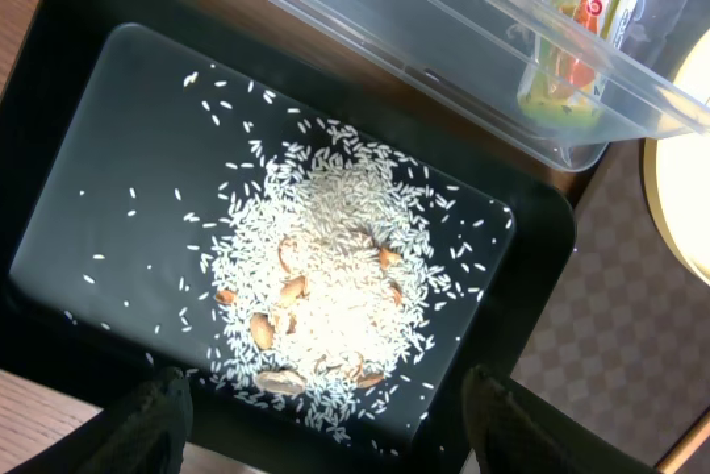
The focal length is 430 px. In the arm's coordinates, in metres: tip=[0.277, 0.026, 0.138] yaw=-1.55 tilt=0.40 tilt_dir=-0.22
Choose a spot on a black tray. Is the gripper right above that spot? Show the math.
Black tray: pixel (19, 336)
Where the gripper would land: (296, 280)
Offset right in the image ~ -0.144 m
Offset up in the image ~ -0.028 m
Image right, in the arm's axes = (cos(yaw), sin(yaw)) = (cos(-1.55), sin(-1.55)) = (0.021, -1.000)
Image up, in the arm's axes = (-sin(yaw), cos(yaw)) = (1.000, 0.021)
Move = offset right * image right + offset up * image up = -0.144 * (0.021, -1.000) + (-0.028) * (1.000, 0.021) = (-0.031, 0.143) m
Goal = tip + move = (0.277, 0.026) + (-0.031, 0.143) = (0.246, 0.169) m
Distance to move = sqrt((-0.031)**2 + 0.143**2) = 0.146 m
Lined up (within 0.02 m)? 0.146 >= 0.02, so no
